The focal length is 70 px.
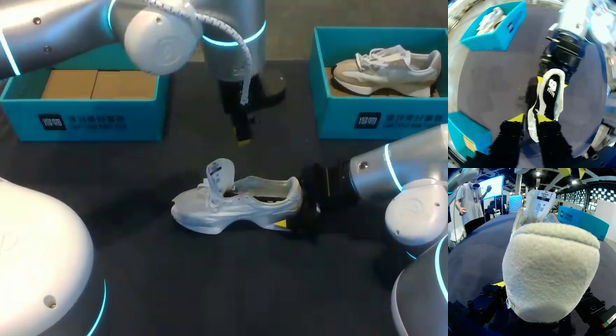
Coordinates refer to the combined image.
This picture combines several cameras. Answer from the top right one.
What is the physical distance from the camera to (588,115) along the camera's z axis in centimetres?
27.9

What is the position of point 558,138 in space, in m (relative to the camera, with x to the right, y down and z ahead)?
(0.029, 0.057, 0.058)

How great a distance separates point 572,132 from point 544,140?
339 millimetres

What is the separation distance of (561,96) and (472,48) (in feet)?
1.746

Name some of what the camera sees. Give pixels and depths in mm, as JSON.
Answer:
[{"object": "insole", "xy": [552, 91], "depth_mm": 256}]

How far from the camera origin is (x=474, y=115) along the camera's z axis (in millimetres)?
294

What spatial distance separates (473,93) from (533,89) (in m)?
0.326

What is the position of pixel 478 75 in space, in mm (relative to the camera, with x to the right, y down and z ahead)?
(-282, -50, 320)

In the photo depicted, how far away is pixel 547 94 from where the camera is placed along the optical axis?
263mm

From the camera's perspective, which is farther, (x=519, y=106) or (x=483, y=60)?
(x=483, y=60)

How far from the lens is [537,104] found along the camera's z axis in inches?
9.17

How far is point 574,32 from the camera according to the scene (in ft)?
0.459

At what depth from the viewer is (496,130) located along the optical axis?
28.3 cm

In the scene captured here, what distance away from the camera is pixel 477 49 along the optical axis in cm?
32.6

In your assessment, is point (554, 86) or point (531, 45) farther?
point (531, 45)

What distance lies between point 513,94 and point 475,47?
1.203 feet

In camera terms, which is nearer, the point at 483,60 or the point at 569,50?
the point at 569,50

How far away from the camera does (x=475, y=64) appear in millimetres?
330
